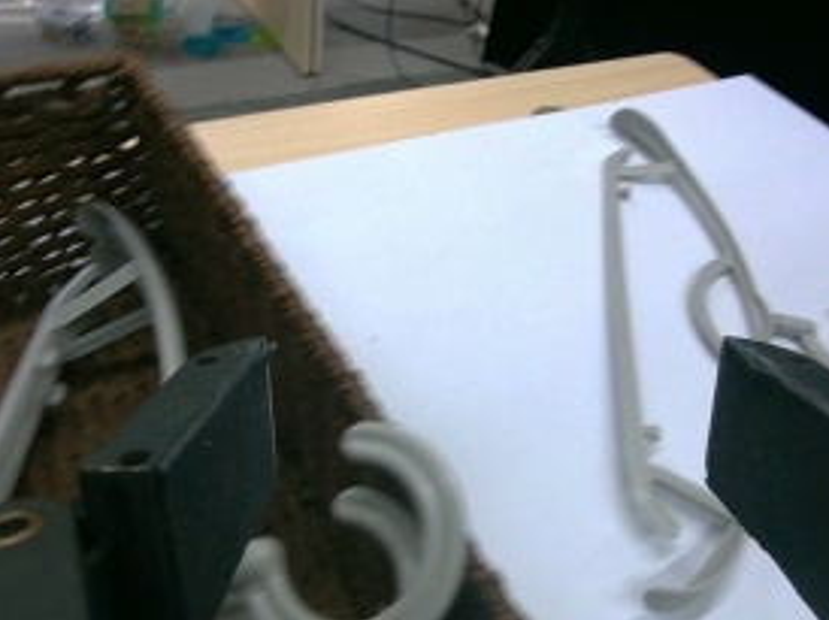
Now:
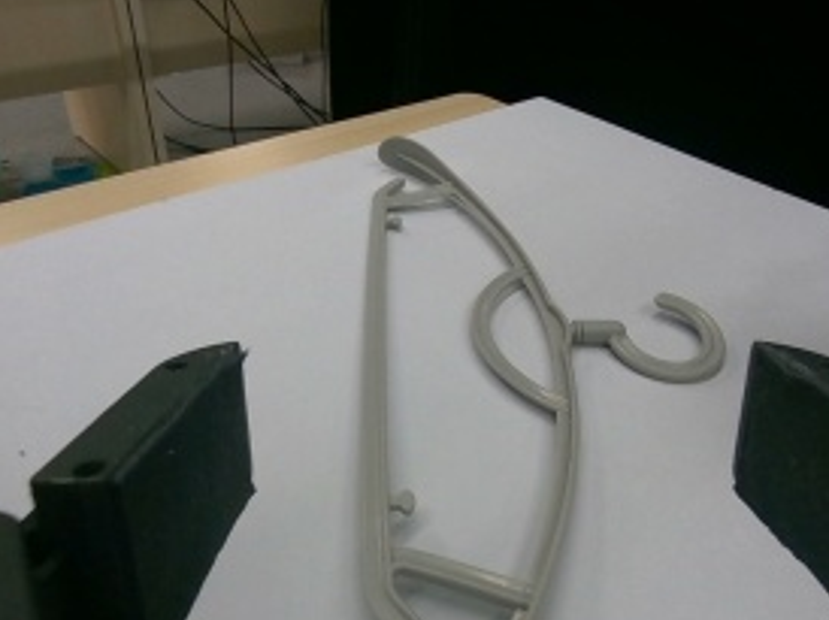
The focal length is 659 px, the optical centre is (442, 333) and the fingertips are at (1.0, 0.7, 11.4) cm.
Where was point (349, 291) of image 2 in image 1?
[591, 250]
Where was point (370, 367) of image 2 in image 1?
[614, 320]
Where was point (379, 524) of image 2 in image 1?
[633, 443]
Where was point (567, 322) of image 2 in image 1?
[769, 313]
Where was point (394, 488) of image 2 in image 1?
[644, 421]
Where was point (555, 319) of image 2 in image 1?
[758, 308]
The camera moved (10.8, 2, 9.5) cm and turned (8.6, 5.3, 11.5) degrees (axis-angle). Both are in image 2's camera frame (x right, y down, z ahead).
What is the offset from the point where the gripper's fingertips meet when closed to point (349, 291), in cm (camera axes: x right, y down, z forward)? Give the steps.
Same point in image 1: (591, 250)
Lens distortion: small
Corrected for the turn = (591, 250) rotated by (-8.6, -5.3, -11.5) degrees = (518, 328)
Shift in x = 518 - 349 = 169 px
Pixels from centre = 518 - 442 = 76 px
Depth = (focal length * move right - pixels from centre * move ahead) / shift = (659 * 10.8 - 76 * 9.5) / 169 = (7117.2 - 722) / 169 = 6395.2 / 169 = 37.8 cm
Right of the camera = (x - centre x) * depth / focal length = (349 - 442) * 37.8 / 659 = -5.3 cm
Down from the camera = (y - centre y) * depth / focal length = (291 - 333) * 37.8 / 659 = -2.4 cm
From the fingertips = (right, down, depth) - fingertips = (-5.3, -2.4, 37.8) - (1.0, 0.7, 11.4) = (-6.3, -3.1, 26.4) cm
Between the fingers? no
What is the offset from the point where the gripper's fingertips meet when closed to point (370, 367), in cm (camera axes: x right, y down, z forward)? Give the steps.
Same point in image 1: (614, 320)
Lens distortion: small
Corrected for the turn = (614, 320) rotated by (-8.6, -5.3, -11.5) degrees = (555, 390)
Shift in x = 555 - 370 = 185 px
Pixels from centre = 555 - 442 = 113 px
Depth = (focal length * move right - pixels from centre * move ahead) / shift = (659 * 10.8 - 113 * 9.5) / 185 = (7117.2 - 1073.5) / 185 = 6043.7 / 185 = 32.7 cm
Right of the camera = (x - centre x) * depth / focal length = (370 - 442) * 32.7 / 659 = -3.6 cm
Down from the camera = (y - centre y) * depth / focal length = (367 - 333) * 32.7 / 659 = 1.7 cm
From the fingertips = (right, down, depth) - fingertips = (-3.6, 1.7, 32.7) - (1.0, 0.7, 11.4) = (-4.6, 1.0, 21.3) cm
Between the fingers? no
